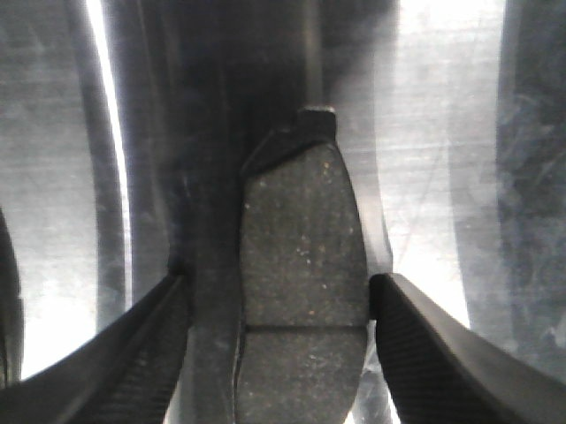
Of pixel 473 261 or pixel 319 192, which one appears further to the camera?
pixel 473 261

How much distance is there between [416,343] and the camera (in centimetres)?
9.7

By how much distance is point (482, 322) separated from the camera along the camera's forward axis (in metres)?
0.13

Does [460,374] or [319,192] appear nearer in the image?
[460,374]

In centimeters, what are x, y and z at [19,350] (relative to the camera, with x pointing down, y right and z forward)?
(4.4, -7.5, 12.6)

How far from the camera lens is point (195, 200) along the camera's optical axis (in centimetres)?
12.0

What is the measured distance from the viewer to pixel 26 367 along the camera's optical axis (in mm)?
130

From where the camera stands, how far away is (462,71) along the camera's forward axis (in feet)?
0.37

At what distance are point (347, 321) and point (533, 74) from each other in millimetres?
80

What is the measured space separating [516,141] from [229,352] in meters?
0.10

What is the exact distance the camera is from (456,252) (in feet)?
0.42

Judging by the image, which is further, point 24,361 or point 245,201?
point 24,361

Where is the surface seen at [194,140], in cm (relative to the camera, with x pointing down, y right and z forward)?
(-1.6, -2.3, 11.6)

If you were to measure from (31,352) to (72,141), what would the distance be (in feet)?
0.21

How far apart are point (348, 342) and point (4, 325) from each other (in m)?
0.09

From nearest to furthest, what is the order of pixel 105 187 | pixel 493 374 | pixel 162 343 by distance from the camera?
1. pixel 493 374
2. pixel 162 343
3. pixel 105 187

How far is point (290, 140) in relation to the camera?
0.370 ft

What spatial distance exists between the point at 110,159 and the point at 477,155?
0.10 m

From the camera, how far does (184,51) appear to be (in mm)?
110

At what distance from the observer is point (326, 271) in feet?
0.37

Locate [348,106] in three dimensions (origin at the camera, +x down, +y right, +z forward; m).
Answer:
(-0.024, 0.017, 0.115)

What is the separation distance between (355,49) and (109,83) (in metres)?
0.06

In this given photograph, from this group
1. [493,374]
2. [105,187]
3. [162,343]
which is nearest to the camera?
[493,374]
